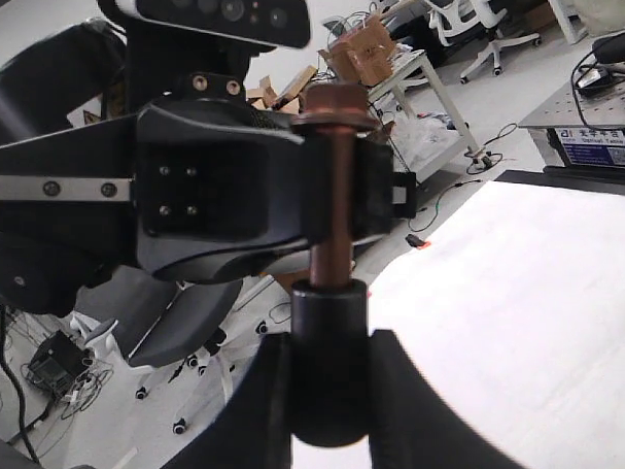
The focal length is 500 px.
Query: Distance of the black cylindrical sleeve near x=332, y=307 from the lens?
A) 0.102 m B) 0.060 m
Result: A
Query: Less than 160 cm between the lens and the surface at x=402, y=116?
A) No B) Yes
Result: A
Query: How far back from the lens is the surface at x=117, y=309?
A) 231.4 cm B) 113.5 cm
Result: A
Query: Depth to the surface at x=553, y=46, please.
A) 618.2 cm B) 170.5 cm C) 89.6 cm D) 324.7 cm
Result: D
